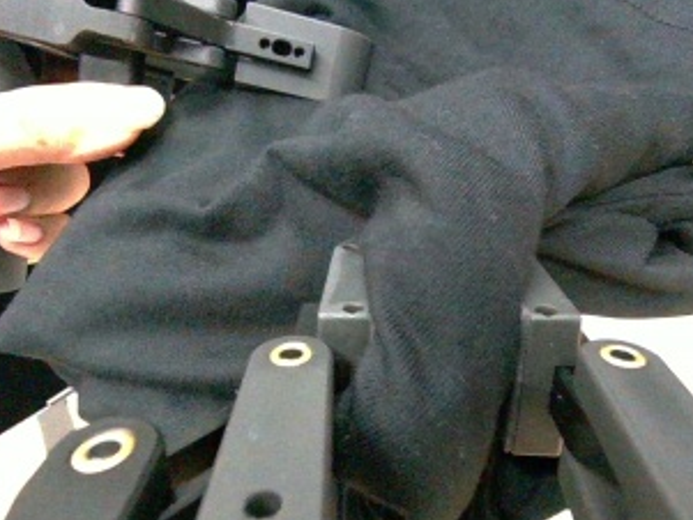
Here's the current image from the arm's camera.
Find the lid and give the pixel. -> Not in frame
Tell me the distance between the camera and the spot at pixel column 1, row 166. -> Approximately 14.5 cm
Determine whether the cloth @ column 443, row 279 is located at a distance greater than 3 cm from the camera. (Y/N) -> Y
